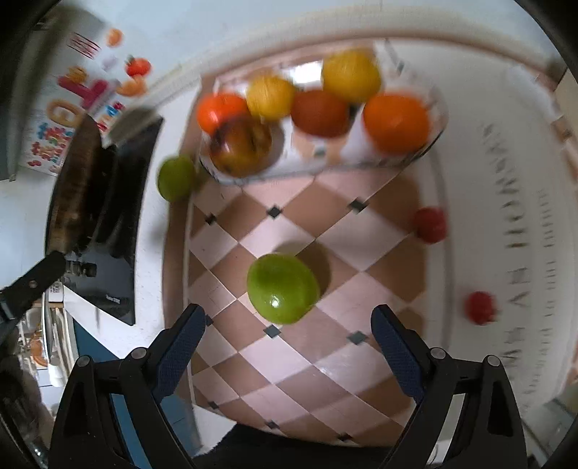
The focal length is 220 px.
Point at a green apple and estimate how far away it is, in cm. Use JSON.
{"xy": [283, 303], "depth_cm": 16.1}
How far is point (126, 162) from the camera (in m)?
0.37
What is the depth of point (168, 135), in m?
0.33
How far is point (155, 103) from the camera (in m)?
0.37
